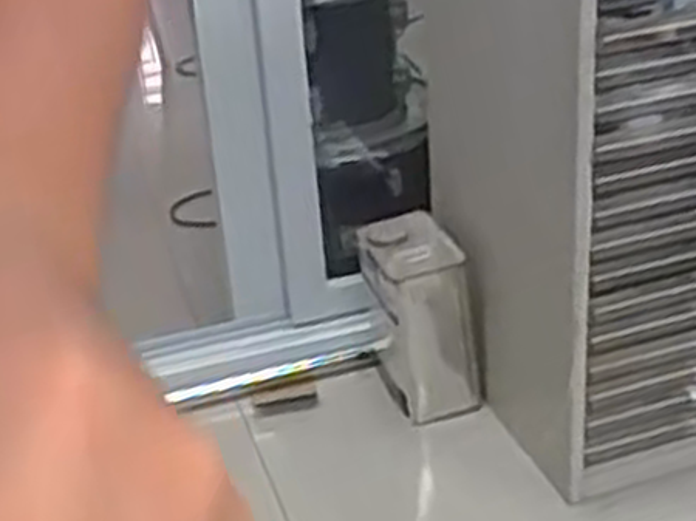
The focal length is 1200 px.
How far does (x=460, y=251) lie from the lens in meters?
1.557

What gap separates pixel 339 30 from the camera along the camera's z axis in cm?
187.2

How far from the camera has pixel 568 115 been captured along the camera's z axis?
1272 millimetres

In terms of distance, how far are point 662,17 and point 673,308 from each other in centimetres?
35.6

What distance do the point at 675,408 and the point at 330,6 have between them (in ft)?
2.693

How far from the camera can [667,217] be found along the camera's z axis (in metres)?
1.313

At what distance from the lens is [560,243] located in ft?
4.358

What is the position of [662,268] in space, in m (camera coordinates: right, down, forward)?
(0.355, 0.009, 1.359)

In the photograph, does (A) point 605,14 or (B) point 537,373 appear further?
(B) point 537,373

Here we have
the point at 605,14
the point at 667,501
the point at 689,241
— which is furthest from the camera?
the point at 667,501

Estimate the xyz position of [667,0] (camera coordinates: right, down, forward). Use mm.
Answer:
(317, -258, 1203)

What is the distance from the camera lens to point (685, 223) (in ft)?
4.331

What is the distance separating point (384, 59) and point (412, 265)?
0.448 m

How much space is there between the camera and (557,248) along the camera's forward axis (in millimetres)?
1339

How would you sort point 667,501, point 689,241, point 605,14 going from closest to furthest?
point 605,14 → point 689,241 → point 667,501

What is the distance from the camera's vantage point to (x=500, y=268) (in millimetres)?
1483

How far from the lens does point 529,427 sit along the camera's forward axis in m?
1.477

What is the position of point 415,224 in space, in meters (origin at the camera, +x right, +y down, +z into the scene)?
(0.090, -0.047, 1.601)

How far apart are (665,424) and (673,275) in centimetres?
22.3

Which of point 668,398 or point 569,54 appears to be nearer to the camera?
point 569,54

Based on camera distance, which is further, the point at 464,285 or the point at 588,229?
the point at 464,285

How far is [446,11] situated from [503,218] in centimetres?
26.5

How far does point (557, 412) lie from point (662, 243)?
0.777 ft
